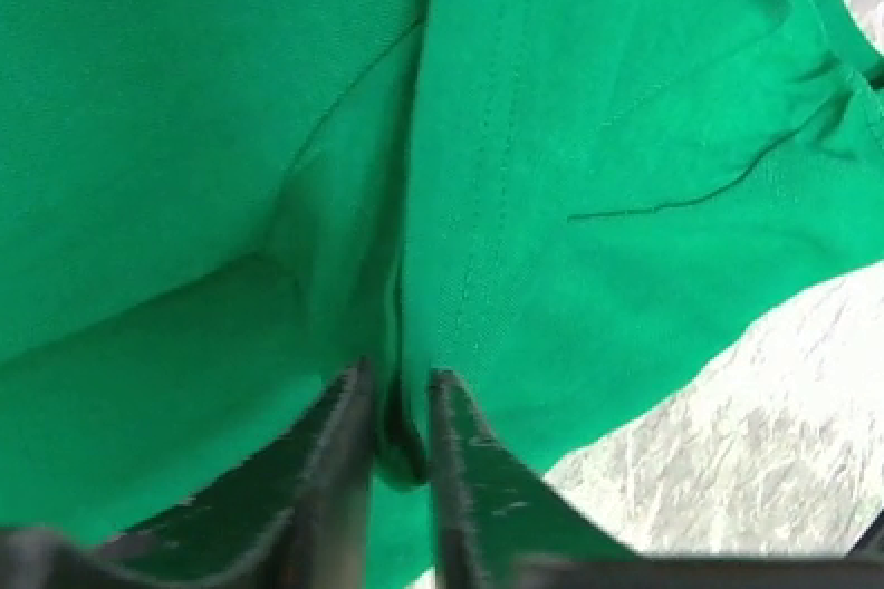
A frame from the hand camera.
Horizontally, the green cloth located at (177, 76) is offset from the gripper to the left.
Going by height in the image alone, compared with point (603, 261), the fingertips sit lower.
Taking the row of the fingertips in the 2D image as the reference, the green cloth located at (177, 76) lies above it.
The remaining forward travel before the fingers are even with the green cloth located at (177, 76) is 45 millimetres.
